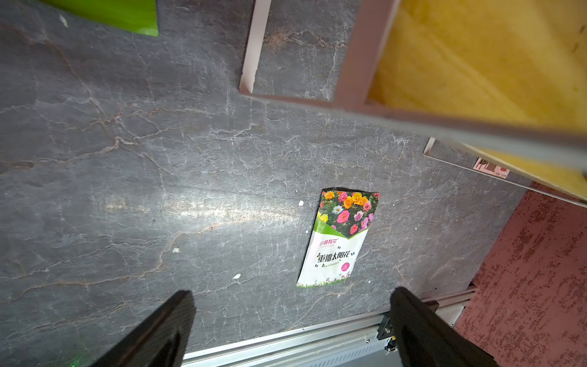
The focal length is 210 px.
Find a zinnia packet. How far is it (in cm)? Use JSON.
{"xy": [347, 208], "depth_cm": 28.0}
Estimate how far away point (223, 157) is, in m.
0.198
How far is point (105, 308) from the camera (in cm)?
20.4
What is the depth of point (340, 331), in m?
0.400
